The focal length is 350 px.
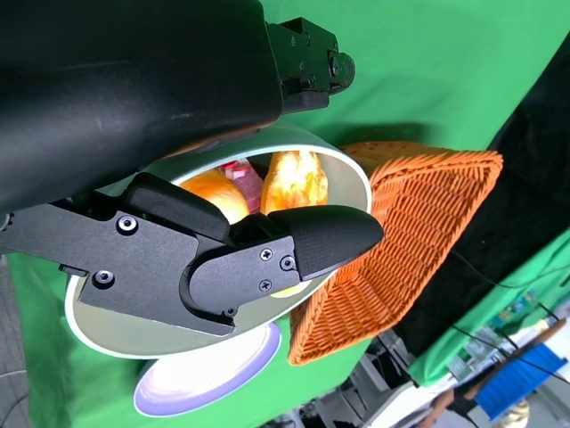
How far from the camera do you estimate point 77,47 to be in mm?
64

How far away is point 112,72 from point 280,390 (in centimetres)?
72.7

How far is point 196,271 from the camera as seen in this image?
11.1cm

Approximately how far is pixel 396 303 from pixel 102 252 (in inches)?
18.04

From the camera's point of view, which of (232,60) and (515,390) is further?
(515,390)

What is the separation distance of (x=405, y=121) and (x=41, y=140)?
1.232 feet

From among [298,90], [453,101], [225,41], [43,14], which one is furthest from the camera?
[453,101]

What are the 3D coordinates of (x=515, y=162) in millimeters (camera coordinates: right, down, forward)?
(483, -112, 748)

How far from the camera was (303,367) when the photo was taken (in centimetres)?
67.7

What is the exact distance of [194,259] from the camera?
4.44 inches

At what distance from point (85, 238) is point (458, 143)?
47.3cm

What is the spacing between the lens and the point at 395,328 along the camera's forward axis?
109.6 cm

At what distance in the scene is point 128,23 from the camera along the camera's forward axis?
70mm

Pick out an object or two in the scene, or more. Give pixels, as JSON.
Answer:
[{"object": "bowl", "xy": [117, 329]}]

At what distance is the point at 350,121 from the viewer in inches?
13.69

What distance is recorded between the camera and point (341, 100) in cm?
32.7

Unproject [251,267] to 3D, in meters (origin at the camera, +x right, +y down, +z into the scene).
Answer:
(-0.014, 0.018, 0.121)

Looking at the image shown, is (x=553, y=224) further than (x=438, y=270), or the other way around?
(x=438, y=270)
